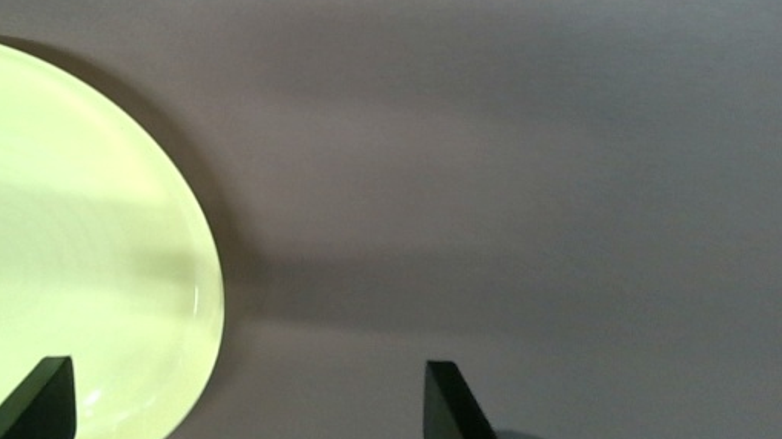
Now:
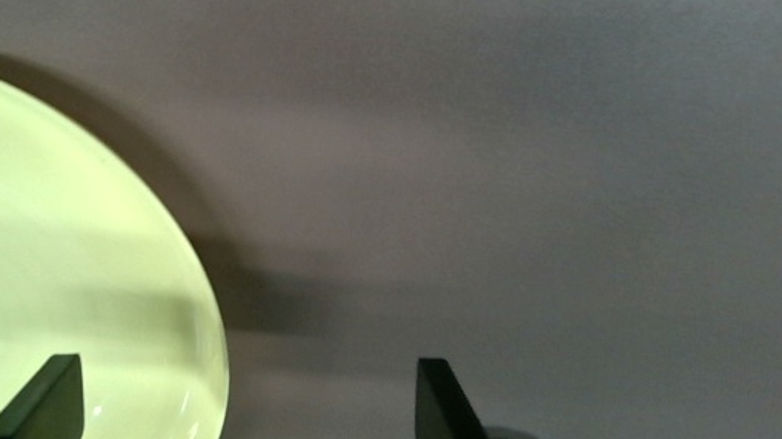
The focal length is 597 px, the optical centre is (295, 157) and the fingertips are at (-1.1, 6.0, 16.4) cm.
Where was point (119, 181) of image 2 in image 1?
[146, 157]
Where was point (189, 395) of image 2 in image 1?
[193, 336]
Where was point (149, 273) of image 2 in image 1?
[166, 238]
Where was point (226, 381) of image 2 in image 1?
[223, 324]
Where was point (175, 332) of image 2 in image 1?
[184, 288]
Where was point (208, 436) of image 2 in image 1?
[206, 368]
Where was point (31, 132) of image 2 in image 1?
[76, 110]
